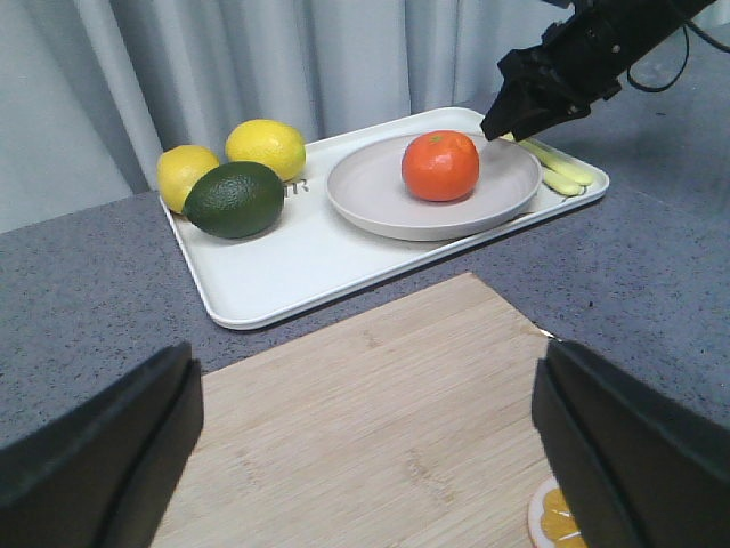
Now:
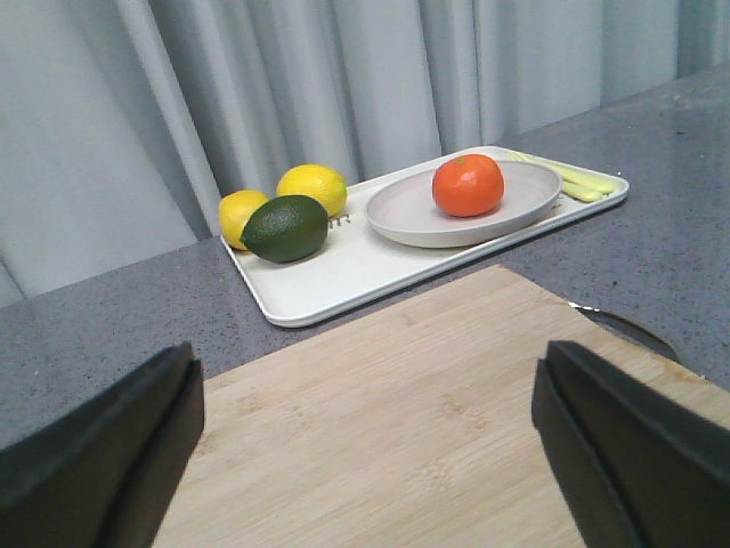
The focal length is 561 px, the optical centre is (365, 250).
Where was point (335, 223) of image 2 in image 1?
[291, 189]
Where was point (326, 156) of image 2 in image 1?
[284, 106]
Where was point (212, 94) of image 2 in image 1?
[153, 24]
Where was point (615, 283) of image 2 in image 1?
[591, 305]
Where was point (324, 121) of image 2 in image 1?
[284, 66]
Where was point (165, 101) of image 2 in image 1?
[95, 31]
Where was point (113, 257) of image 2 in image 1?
[32, 210]
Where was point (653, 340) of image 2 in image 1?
hidden
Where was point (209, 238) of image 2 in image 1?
[145, 191]
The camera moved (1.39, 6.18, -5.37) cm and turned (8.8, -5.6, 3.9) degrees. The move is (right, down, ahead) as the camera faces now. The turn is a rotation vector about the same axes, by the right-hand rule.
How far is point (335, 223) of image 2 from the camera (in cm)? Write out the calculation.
Match in image 1: (291, 189)
Lens distortion: small
Corrected for the turn = (291, 189) rotated by (-8.8, 5.6, -3.9) degrees = (346, 279)
Shift in y = 279 − 223 = 56 px
Pixels from centre = 279 − 250 = 29 px
Depth = (focal length × move down − pixels from centre × move ahead) ÷ shift = (561 × 6.18 − 29 × (-5.37)) ÷ 56 = (3466.98 − (-155.73)) ÷ 56 = 3622.71 ÷ 56 = 64.7 cm
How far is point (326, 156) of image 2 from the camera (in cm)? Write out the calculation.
Match in image 1: (284, 106)
Lens distortion: small
Corrected for the turn = (284, 106) rotated by (-8.8, 5.6, -3.9) degrees = (334, 200)
Shift in y = 200 − 156 = 44 px
Pixels from centre = 200 − 250 = -50 px
Depth = (focal length × move down − pixels from centre × move ahead) ÷ shift = (561 × 6.18 − (-50) × (-5.37)) ÷ 44 = (3466.98 − 268.5) ÷ 44 = 3198.48 ÷ 44 = 72.7 cm
